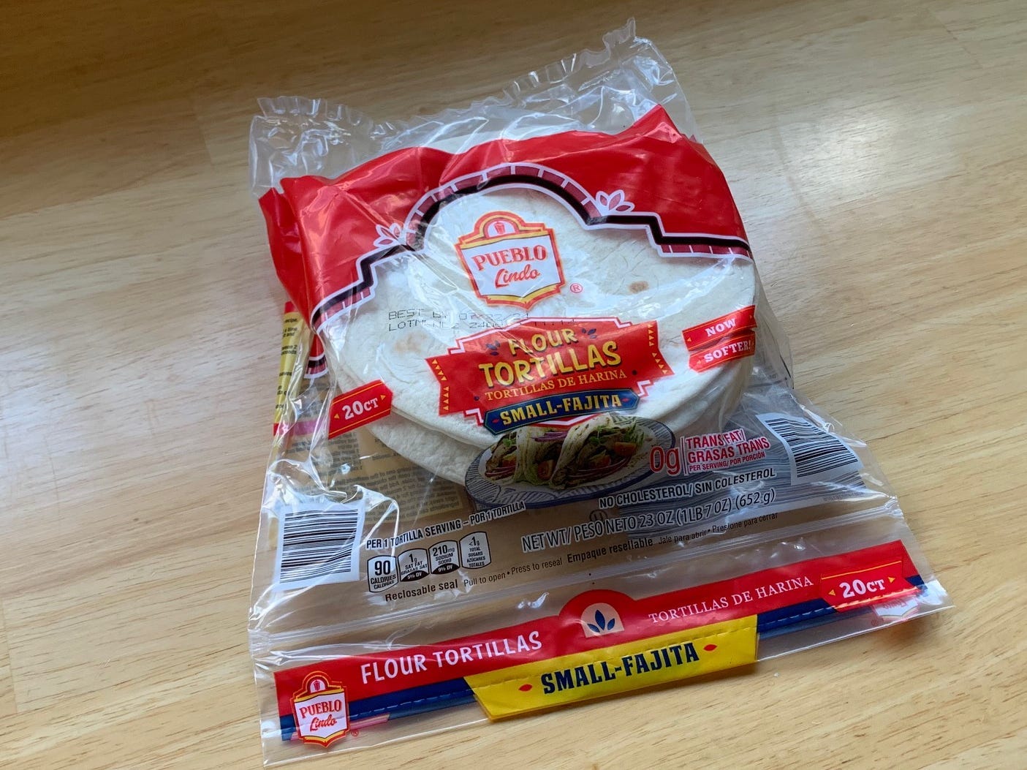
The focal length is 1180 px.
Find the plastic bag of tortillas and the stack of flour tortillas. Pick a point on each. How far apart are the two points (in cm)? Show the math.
Plastic bag of tortillas: at (537, 420), depth ~ 38.7 cm
Stack of flour tortillas: at (586, 293), depth ~ 41.0 cm
Difference across the image ~ 4.7 cm
Depth difference = 41.0 - 38.7 = 2.3 cm
Total distance = sqrt(difference across the image**2 + depth difference**2) = sqrt(4.7**2 + 2.3**2) = 5.2 cm
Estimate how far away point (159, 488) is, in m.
0.432
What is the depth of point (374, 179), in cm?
42.3
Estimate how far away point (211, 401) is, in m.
0.448
